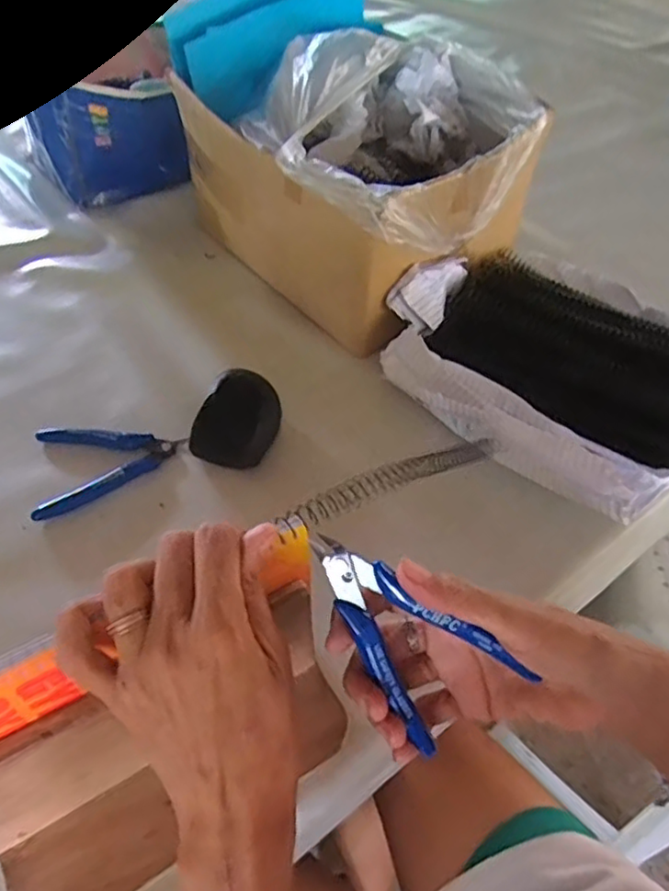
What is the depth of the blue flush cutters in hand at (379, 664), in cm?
30.6
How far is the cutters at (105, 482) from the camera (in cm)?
50.7
